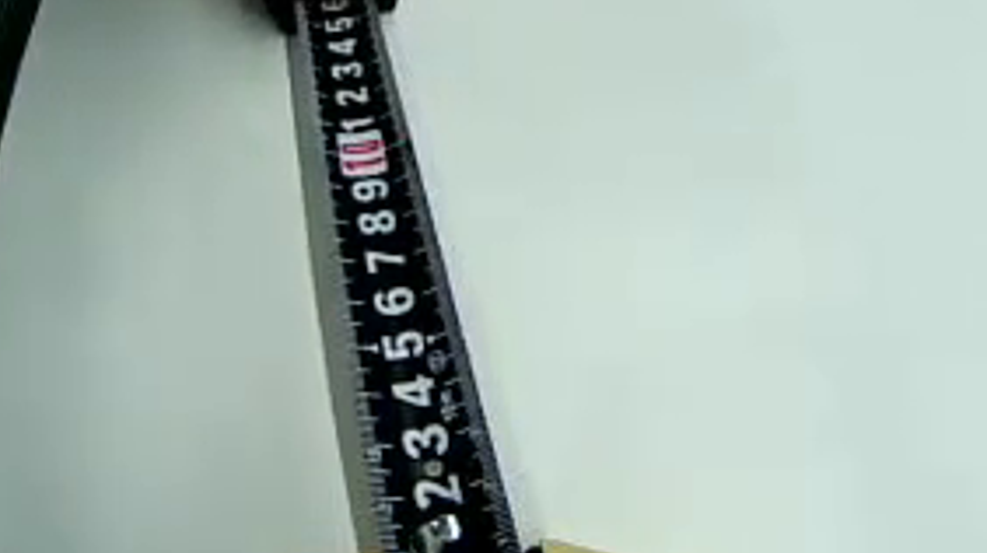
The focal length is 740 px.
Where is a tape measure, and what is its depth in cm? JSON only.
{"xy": [418, 442], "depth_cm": 13.3}
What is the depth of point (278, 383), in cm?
15.1
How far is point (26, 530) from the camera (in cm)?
13.2
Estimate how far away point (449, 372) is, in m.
0.14
